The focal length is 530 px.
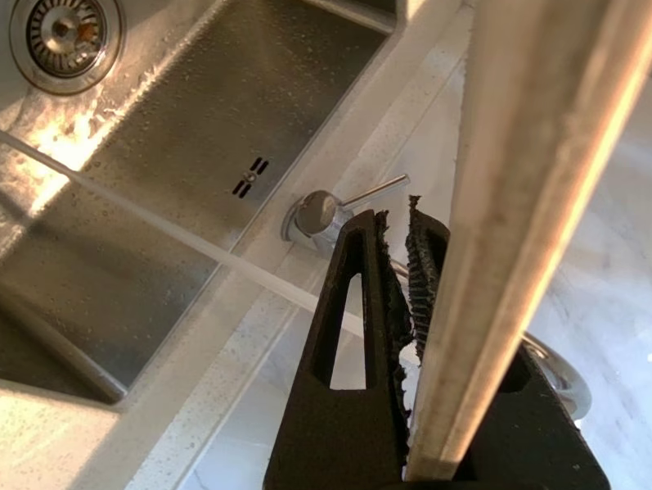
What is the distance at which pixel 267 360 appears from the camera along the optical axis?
0.64 m

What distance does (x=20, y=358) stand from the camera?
0.51m

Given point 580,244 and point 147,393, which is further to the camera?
point 580,244

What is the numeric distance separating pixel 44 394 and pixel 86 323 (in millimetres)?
161

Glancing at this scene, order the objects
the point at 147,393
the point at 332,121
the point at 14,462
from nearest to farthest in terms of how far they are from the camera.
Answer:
the point at 14,462, the point at 147,393, the point at 332,121

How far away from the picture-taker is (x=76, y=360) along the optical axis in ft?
1.81

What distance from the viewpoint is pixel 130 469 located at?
581 millimetres

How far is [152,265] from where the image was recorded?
1.908ft

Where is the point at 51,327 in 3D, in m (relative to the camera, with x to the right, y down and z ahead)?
(-0.289, 0.087, 0.566)

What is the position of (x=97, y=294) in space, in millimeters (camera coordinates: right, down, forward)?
(-243, 53, 571)

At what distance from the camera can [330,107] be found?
0.65 m

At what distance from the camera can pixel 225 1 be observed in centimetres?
70.8

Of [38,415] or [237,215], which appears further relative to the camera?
[237,215]

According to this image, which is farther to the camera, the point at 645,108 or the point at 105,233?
the point at 645,108

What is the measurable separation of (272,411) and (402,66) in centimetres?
48.5

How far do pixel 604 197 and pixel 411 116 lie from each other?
0.29 m

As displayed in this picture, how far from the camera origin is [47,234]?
60.3cm

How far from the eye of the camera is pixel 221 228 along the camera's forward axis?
0.60 metres

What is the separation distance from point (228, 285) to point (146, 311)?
0.09 meters

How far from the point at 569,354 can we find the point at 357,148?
14.94 inches

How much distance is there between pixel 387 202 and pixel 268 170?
17.3 centimetres

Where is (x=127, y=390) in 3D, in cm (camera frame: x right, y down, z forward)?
(-19.6, 14.3, 52.8)

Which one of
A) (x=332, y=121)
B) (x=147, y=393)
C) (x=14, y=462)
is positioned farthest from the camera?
(x=332, y=121)
